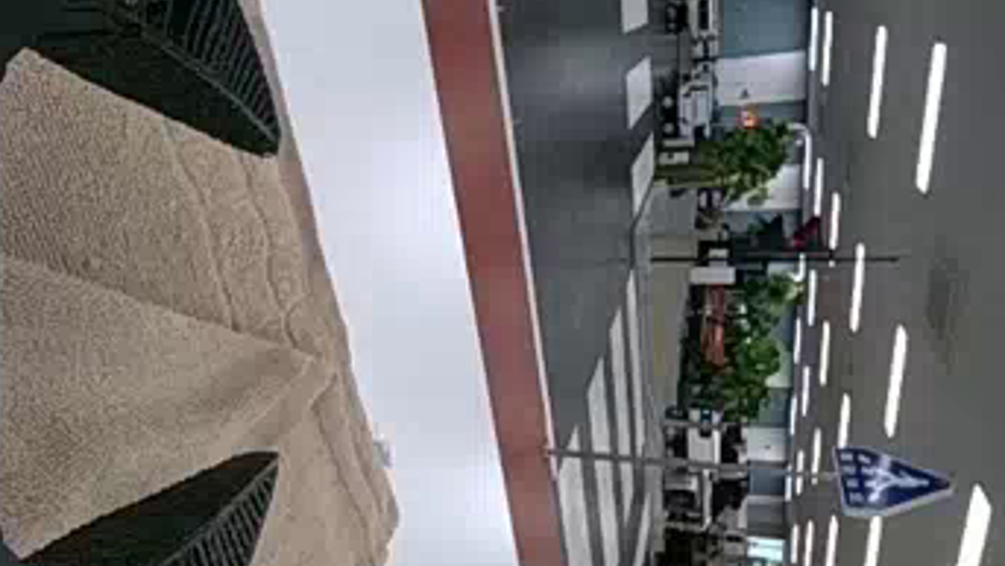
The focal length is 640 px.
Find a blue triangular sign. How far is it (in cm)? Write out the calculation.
Location: (889, 488)
Endpoints: (839, 482), (950, 482)
Span in pixels = 950 − 839 = 111 px
Real span ≈ 49.7 cm
Distance from the camera = focal length × real span ÷ span in pixels = 640 × 49.7 ÷ 111 = 286.6 cm
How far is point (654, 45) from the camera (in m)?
8.431
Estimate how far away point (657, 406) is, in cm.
848.2
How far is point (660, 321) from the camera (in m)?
8.592
